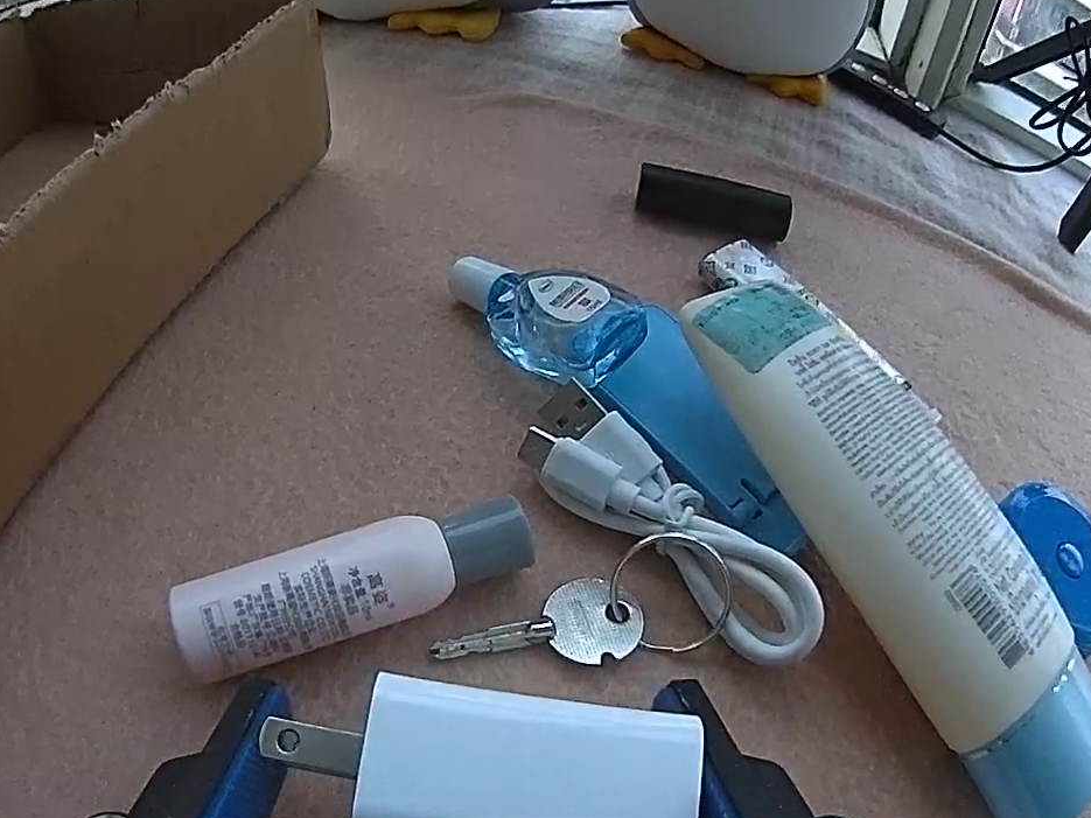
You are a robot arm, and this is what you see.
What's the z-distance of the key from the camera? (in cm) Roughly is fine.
~14 cm
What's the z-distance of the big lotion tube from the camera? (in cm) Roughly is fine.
~12 cm
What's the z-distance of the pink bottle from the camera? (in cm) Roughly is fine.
~13 cm
